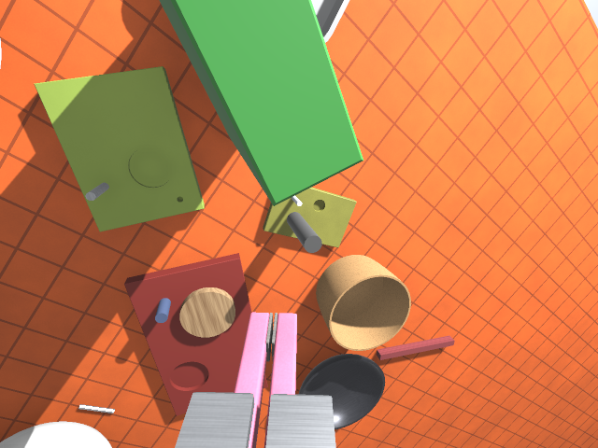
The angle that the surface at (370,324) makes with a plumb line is 4°.
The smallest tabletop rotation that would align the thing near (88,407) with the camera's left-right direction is 29°.
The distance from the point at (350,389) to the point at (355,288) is 6 inches.
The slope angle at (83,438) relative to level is 75°.
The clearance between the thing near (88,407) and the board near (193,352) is 2 inches.
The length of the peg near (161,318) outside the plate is 1 inch.
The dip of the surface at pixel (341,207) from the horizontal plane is 0°.
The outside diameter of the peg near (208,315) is 2 inches.
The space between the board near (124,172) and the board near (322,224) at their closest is 2 inches.
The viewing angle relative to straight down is 25°.
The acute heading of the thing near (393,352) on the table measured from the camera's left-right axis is 1°.
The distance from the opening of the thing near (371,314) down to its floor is 2 inches.
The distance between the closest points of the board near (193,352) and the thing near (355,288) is 3 inches.
